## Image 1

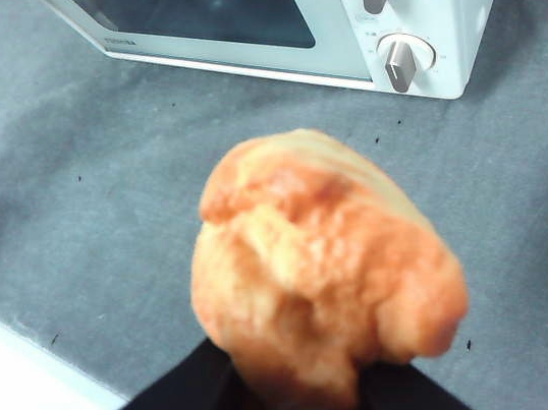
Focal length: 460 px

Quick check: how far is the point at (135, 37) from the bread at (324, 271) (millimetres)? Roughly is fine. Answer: 429 millimetres
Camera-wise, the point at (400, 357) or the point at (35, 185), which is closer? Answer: The point at (400, 357)
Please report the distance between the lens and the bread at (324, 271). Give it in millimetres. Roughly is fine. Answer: 76 millimetres
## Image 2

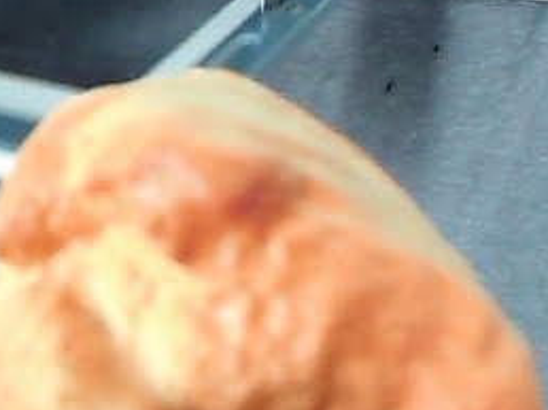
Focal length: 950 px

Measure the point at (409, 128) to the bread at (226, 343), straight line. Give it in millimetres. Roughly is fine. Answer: 291 millimetres
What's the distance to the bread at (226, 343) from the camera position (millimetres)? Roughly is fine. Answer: 76 millimetres
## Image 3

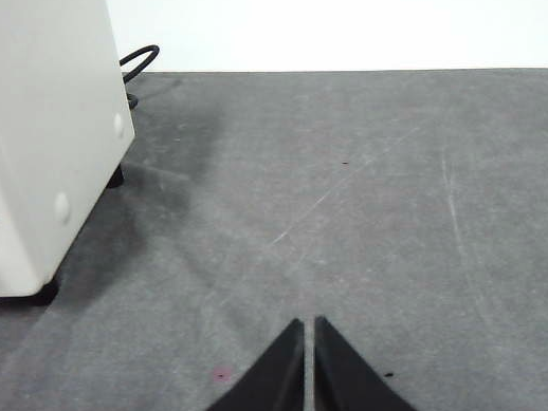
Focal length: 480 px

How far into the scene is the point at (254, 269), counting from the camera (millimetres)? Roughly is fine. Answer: 318 millimetres
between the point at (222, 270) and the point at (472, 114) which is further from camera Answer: The point at (472, 114)
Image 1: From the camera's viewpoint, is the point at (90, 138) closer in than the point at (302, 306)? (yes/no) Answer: No
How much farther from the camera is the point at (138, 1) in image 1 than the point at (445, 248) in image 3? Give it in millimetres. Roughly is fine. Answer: 124 millimetres
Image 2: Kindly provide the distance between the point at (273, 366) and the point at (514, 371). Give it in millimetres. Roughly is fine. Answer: 20 millimetres
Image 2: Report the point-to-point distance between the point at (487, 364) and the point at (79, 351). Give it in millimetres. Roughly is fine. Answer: 33 millimetres
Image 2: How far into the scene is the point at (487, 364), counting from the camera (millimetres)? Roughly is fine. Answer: 79 millimetres
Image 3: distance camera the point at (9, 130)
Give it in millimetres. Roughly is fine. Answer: 234 millimetres
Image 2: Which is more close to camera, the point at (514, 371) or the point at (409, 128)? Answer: The point at (514, 371)
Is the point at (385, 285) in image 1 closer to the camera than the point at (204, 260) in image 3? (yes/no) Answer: Yes
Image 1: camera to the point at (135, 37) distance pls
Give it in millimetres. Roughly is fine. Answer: 443 millimetres
